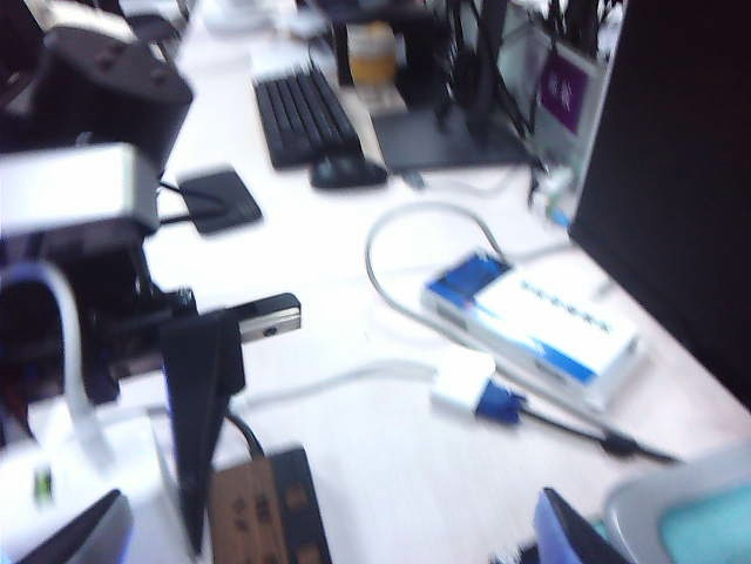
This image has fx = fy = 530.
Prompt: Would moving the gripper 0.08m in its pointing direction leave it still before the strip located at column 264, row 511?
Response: Yes

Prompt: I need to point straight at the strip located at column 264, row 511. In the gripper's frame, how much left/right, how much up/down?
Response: 0.072m left / 0.231m down

